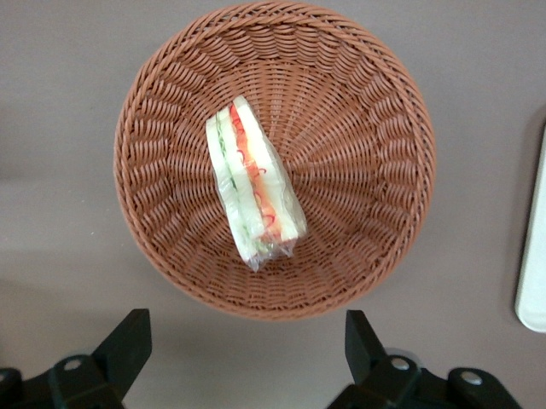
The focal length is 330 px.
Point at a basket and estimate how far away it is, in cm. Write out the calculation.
Position in the image: (368, 118)
Edges: (180, 32), (369, 289)
Span in the image = √((369 - 180)² + (289 - 32)²) = 319 px
Real span ≈ 28.9 cm
Distance = focal length · real span / span in the image = 330 · 28.9 / 319 = 29.9 cm
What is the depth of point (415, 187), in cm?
30.1
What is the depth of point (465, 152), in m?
0.346
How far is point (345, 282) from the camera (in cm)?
33.9
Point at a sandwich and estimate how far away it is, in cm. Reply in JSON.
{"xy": [252, 192], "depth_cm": 25.9}
